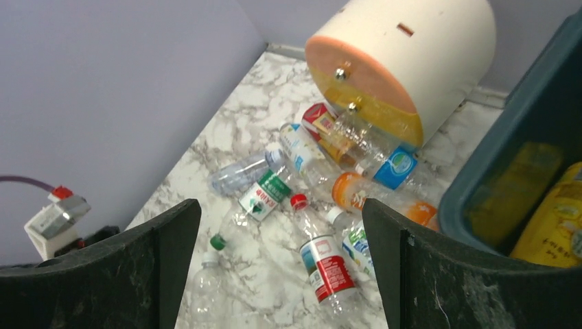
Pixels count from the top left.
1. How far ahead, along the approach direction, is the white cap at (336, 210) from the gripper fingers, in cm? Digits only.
18.5
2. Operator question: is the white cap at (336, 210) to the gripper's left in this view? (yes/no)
no
